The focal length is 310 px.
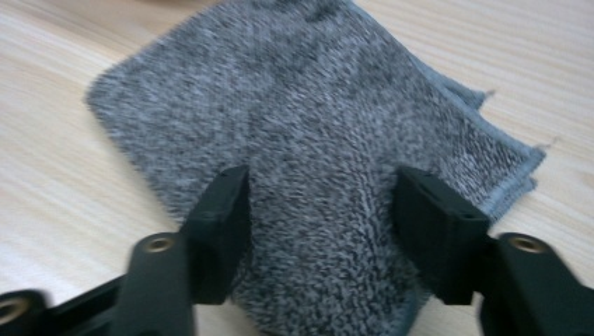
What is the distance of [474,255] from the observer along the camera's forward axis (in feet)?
0.226

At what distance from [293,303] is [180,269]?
4.1 centimetres

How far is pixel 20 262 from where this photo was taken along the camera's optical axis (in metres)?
0.111

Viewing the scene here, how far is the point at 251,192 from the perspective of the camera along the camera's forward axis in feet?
0.325

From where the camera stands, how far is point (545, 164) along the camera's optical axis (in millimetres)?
147

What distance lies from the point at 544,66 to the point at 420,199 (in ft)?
0.551

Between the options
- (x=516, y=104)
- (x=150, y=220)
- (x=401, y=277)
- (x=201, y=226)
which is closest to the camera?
(x=201, y=226)

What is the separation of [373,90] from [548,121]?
0.345 ft

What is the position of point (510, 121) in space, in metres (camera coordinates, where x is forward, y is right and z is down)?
(0.159, 0.113, -0.024)

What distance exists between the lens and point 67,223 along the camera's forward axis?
11.9 cm

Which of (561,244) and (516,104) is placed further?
(516,104)

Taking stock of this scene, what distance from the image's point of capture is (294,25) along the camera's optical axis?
0.156 meters

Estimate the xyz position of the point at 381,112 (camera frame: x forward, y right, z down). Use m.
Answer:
(0.124, 0.035, -0.022)

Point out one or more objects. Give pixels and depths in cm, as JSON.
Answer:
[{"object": "cloth", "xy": [315, 105], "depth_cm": 12.4}]

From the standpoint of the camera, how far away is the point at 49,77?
0.153 meters

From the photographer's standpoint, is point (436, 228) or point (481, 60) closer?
point (436, 228)

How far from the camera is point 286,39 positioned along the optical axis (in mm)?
150

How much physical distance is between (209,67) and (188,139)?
4.2 centimetres
